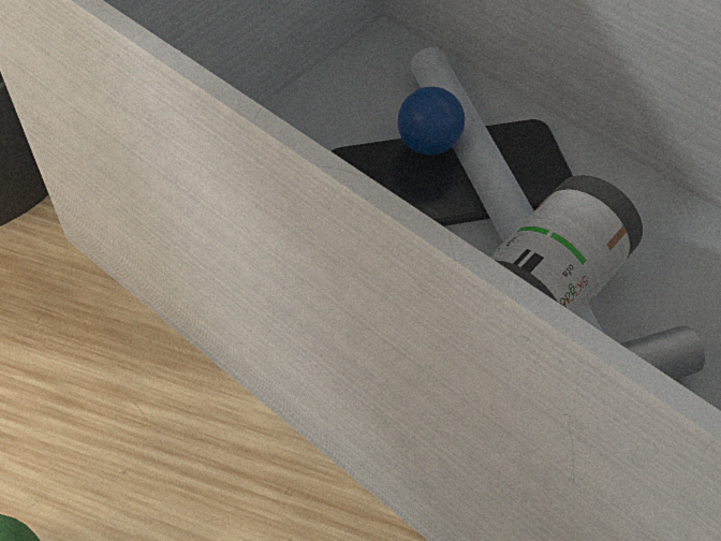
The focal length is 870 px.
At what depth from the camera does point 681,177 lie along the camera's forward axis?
0.566 metres

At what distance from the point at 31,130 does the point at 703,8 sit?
36.7 centimetres

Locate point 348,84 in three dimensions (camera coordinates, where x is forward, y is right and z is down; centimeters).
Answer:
(61.7, -0.9, -13.2)

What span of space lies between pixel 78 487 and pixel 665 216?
38.4 cm

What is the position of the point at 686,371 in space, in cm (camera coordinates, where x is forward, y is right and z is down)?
(47.2, 17.6, 5.5)

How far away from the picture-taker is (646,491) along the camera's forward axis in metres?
0.268

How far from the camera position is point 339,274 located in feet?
1.038

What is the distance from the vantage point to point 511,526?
13.93 inches

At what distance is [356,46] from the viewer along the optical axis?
2.102 feet

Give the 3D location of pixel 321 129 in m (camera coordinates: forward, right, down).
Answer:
(0.591, -0.026, -0.095)

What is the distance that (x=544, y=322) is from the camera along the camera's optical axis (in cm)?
24.9

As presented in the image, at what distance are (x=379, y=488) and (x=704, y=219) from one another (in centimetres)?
28.0

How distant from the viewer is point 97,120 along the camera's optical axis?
38.1 centimetres

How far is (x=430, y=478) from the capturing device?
0.379m

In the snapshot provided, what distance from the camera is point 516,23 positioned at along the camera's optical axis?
57.8 cm

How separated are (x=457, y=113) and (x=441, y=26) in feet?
0.390
